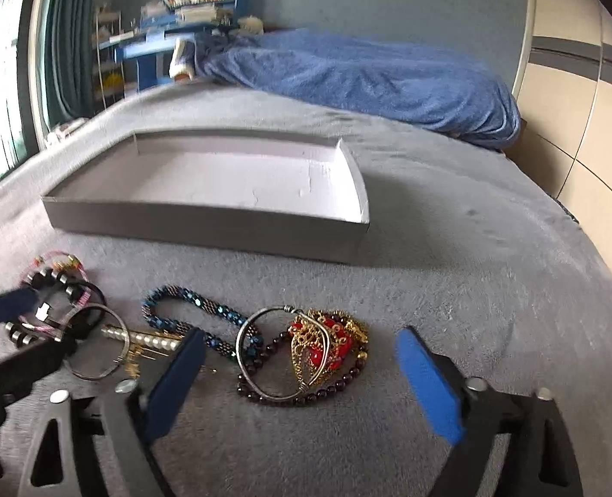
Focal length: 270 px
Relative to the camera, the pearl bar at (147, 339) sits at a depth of twelve centimetres.
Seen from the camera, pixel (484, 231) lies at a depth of twenty-seven centimetres.
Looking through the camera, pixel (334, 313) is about fifteen centimetres away.
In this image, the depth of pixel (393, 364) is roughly thirteen centimetres.
